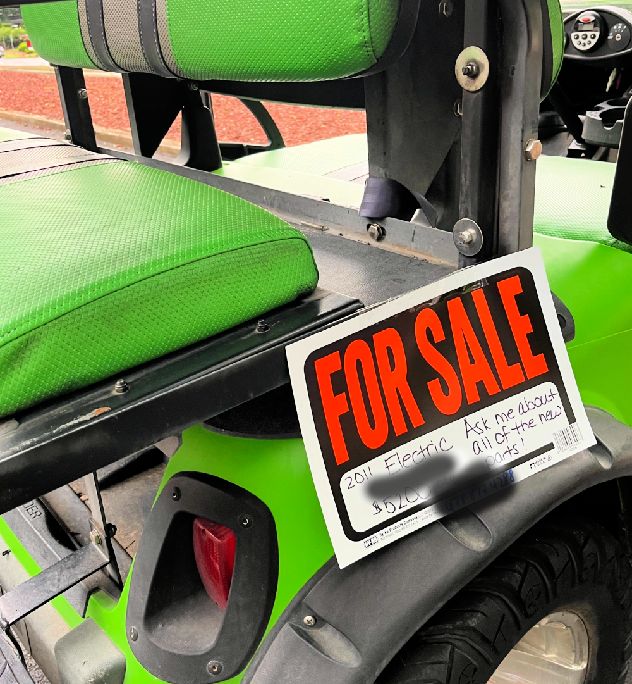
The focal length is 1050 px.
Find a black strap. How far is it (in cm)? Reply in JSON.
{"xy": [394, 201], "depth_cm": 136.1}
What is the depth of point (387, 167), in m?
1.355
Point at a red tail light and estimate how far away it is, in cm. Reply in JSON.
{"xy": [215, 558], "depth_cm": 123.9}
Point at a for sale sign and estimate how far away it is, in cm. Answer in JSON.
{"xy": [435, 402], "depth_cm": 111.1}
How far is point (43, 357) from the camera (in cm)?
94.9
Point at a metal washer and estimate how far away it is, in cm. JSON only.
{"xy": [480, 64], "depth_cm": 108.7}
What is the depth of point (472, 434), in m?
1.135
